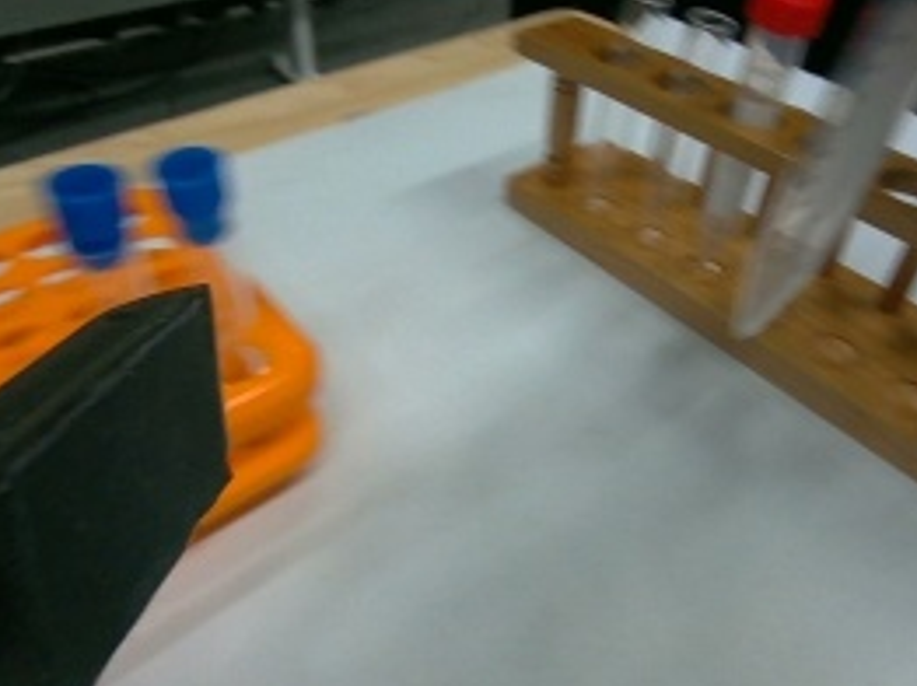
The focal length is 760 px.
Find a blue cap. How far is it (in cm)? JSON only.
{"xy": [190, 169], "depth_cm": 17.1}
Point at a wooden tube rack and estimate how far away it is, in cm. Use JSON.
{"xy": [852, 344], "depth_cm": 27.8}
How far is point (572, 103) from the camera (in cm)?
32.5
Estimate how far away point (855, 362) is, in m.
0.272
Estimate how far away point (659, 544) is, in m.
0.230
